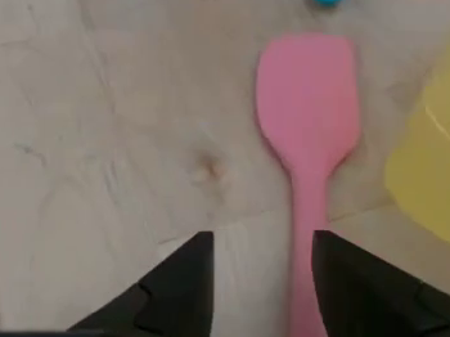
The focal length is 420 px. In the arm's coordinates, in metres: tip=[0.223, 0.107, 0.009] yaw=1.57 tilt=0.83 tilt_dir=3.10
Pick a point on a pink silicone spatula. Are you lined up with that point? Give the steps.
Pink silicone spatula: pixel (306, 81)
Spot straight below the gripper: (250, 272)
Offset right in the image ≈ 0.024 m
Offset up in the image ≈ 0.076 m
Image right, in the arm's axes = (cos(yaw), sin(yaw)) = (cos(1.57), sin(1.57)) = (0.001, 1.000)
Image up, in the arm's axes = (-sin(yaw), cos(yaw)) = (-1.000, 0.001)
Move = offset right × image right + offset up × image up = 0.024 × (0.001, 1.000) + 0.076 × (-1.000, 0.001) = (-0.076, 0.024) m
Goal = tip + move = (0.223, 0.107) + (-0.076, 0.024) = (0.147, 0.131) m
Distance to move = √((-0.076)² + 0.024²) = 0.080 m
Lined up (within 0.02 m)? 0.080 ≥ 0.02, so no
